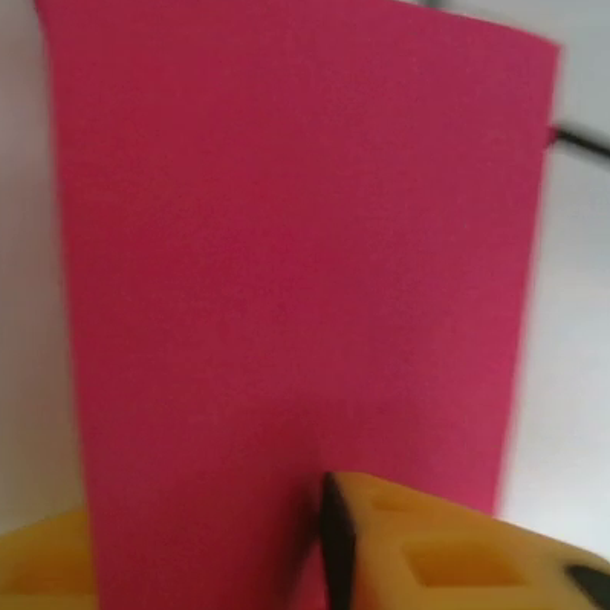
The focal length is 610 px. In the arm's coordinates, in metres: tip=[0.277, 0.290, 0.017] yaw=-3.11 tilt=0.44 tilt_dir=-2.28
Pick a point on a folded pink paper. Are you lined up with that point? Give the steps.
Folded pink paper: at (294, 246)
Spot straight below the gripper: (259, 506)
Gap right in the picture ≈ 0.006 m
Gap up in the picture ≈ 0.040 m
Picture right, in the arm's axes = (cos(yaw), sin(yaw)) = (cos(-3.11), sin(-3.11)) = (-1.000, -0.032)
Picture up, in the arm's axes = (-sin(yaw), cos(yaw)) = (0.032, -1.000)
Move = gap right × picture right + gap up × picture up = 0.006 × (-1.000, -0.032) + 0.040 × (0.032, -1.000) = (-0.005, -0.040) m
New position = tip + move = (0.277, 0.290) + (-0.005, -0.040) = (0.272, 0.250) m
Length of the move = √((-0.005)² + (-0.040)²) = 0.040 m
Lined up (within 0.02 m)? 0.040 ≥ 0.02, so no
